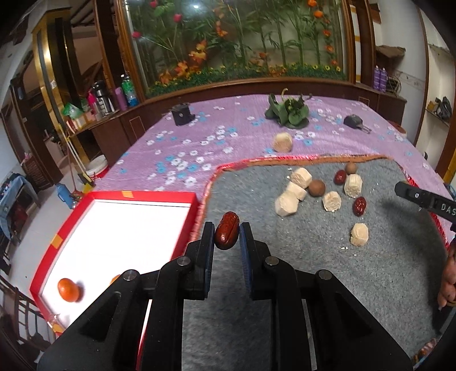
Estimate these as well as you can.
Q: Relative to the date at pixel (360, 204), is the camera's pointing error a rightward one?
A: no
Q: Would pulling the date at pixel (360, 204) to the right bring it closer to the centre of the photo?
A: no
